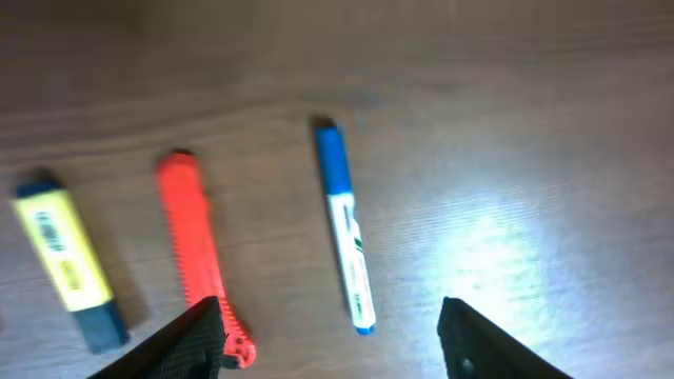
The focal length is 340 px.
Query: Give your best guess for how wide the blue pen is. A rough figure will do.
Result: 16 mm.
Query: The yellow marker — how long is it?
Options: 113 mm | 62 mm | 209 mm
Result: 113 mm
